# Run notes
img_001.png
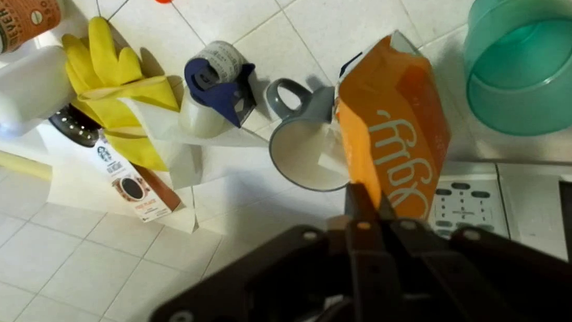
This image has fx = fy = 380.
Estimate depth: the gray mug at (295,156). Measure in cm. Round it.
44 cm

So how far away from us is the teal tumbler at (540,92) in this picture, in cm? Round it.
30 cm

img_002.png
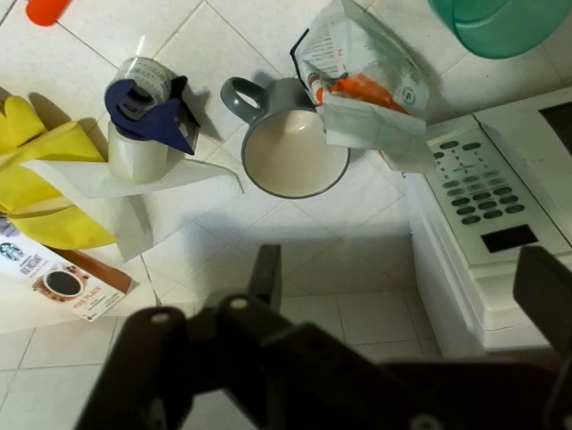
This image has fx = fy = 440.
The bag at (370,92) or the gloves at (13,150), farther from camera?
The gloves

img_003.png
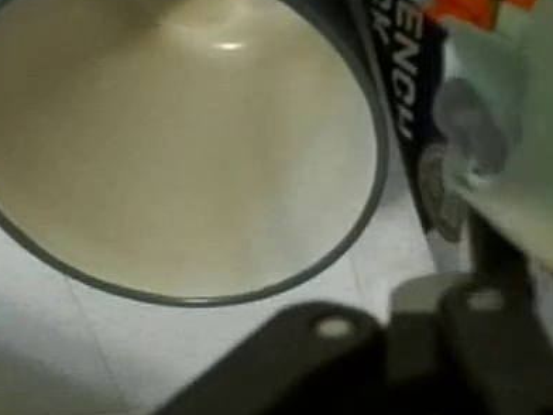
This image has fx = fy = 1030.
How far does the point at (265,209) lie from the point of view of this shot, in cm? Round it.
26 cm

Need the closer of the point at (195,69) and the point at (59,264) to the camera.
The point at (59,264)

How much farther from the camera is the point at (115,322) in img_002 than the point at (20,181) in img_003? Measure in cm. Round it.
40 cm

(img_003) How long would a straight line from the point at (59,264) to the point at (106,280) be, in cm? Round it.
1 cm

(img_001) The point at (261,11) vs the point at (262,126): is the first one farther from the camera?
No

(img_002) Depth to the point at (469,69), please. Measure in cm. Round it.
45 cm

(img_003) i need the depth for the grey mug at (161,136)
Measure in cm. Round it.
28 cm

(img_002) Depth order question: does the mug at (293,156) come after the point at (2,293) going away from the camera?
No

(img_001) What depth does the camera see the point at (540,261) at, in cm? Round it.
11 cm

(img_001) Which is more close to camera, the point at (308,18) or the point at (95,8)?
The point at (308,18)

